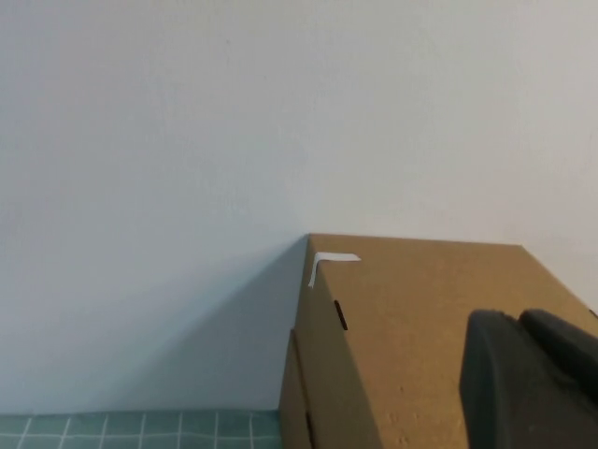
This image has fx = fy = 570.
Is the distance from the camera to the point at [450, 17] greater than the distance to the point at [35, 366]?
Nope.

Do you have the pale wall in sight?
Yep.

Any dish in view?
Nope.

What's the range from the camera to the point at [339, 237]?
25.7 inches.

